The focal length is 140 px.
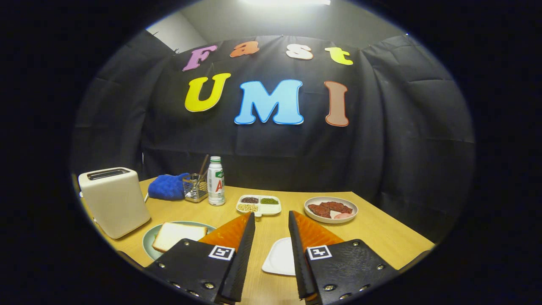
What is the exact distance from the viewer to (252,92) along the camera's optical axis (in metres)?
0.66

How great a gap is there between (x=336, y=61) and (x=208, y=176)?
1050 mm

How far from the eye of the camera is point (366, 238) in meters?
0.26

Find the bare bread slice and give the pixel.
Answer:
(178,235)

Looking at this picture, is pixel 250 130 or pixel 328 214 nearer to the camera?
pixel 328 214

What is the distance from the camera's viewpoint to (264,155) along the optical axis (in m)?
0.68

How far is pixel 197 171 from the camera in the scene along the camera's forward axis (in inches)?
27.55

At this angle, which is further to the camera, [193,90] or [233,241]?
[193,90]

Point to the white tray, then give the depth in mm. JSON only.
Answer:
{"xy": [279, 258], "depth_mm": 217}

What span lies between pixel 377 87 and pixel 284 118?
0.70 m

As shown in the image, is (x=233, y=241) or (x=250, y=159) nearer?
(x=233, y=241)

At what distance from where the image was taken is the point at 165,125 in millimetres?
690

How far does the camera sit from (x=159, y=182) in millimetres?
413

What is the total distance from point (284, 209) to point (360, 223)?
0.29 meters

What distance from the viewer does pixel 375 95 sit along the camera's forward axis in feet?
2.00

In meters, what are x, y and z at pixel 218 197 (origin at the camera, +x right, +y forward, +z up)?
(-0.207, 0.459, -0.163)

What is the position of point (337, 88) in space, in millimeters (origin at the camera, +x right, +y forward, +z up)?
(352, 640, 454)

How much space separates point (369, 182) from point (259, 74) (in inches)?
37.82

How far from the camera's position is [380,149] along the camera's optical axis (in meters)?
0.63
